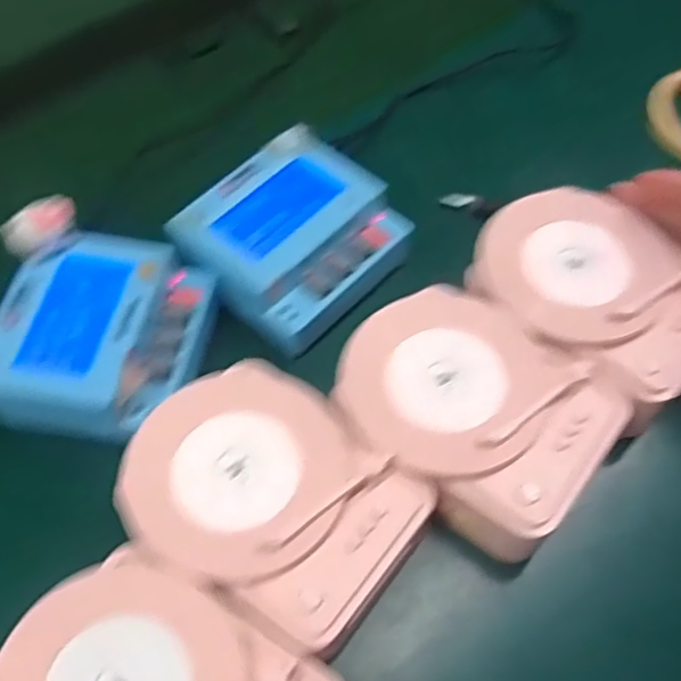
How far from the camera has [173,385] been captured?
13.93 inches

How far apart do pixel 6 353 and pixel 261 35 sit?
333 mm

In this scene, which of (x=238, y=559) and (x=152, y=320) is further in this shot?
(x=152, y=320)

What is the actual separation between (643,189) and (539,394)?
0.461ft

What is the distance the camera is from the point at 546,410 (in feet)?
1.046

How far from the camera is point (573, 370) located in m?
0.329

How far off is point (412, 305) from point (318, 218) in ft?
0.267

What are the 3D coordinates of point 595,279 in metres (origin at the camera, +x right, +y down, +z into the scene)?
(0.137, -0.030, 0.363)

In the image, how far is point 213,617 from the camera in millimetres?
267

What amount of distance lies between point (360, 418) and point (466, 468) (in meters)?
0.056

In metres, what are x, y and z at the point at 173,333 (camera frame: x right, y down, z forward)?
(-0.089, -0.001, 0.365)

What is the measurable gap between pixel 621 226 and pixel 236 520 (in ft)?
0.858

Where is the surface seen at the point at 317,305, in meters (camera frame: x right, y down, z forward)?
(-0.013, -0.017, 0.381)

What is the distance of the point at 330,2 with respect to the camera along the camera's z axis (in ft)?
1.925

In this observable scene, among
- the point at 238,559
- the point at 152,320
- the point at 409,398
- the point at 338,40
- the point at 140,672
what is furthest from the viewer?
the point at 338,40

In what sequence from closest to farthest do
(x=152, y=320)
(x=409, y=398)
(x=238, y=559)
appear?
1. (x=238, y=559)
2. (x=409, y=398)
3. (x=152, y=320)

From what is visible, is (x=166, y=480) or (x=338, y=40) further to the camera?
(x=338, y=40)

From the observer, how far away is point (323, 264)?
39.2 centimetres

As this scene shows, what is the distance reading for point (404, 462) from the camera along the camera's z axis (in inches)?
11.98

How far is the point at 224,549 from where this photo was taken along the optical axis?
0.927 feet

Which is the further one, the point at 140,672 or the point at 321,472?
the point at 321,472

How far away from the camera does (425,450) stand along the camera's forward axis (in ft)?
1.006

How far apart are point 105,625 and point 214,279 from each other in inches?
7.77
